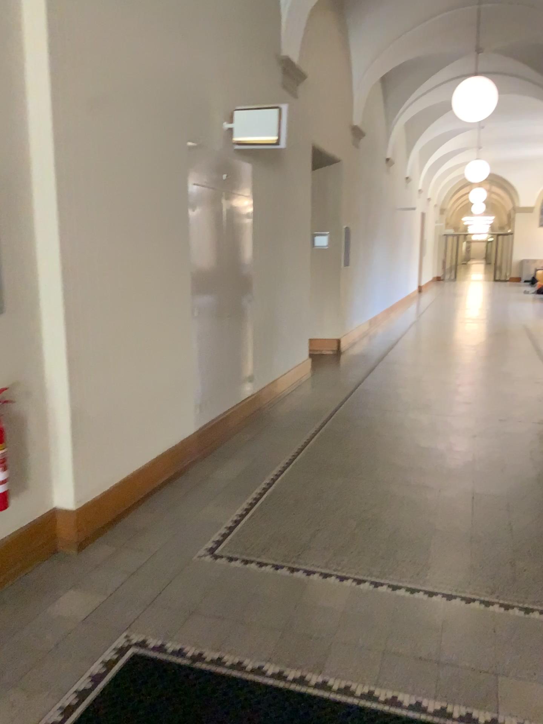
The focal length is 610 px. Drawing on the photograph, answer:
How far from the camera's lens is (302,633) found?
2.39 meters

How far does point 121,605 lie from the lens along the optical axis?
2.58 meters

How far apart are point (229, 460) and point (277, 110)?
8.59 ft

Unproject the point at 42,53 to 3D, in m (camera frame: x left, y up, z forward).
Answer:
(1.02, 1.34, 2.70)

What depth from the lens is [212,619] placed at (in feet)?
8.14

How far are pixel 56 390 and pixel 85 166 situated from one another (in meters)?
1.12

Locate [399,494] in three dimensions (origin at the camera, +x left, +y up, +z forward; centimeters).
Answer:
(-80, -87, 375)

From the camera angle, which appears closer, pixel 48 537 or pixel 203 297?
pixel 48 537

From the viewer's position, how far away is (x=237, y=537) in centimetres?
320

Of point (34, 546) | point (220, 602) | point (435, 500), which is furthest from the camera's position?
point (435, 500)

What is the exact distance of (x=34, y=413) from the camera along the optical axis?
2.84m

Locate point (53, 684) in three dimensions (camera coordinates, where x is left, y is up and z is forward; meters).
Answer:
(0.76, -1.16, 2.12)

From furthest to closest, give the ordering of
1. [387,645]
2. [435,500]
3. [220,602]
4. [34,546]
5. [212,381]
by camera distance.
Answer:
[212,381]
[435,500]
[34,546]
[220,602]
[387,645]

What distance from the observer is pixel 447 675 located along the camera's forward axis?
216 cm

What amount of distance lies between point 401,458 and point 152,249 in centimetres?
231

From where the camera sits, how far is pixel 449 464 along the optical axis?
4.30 metres

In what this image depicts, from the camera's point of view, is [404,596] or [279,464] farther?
[279,464]

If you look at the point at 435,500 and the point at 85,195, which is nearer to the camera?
the point at 85,195

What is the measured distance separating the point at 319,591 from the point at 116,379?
5.17 feet

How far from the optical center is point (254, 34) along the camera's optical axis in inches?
194

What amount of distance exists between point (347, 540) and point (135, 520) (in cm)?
119

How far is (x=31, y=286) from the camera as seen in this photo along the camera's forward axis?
2.75 metres

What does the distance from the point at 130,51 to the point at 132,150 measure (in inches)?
20.0
